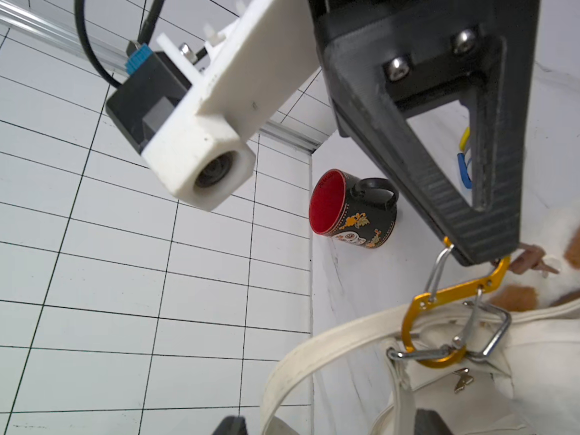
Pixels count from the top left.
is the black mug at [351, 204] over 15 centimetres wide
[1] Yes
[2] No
2
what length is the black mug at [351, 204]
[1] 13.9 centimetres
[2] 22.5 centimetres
1
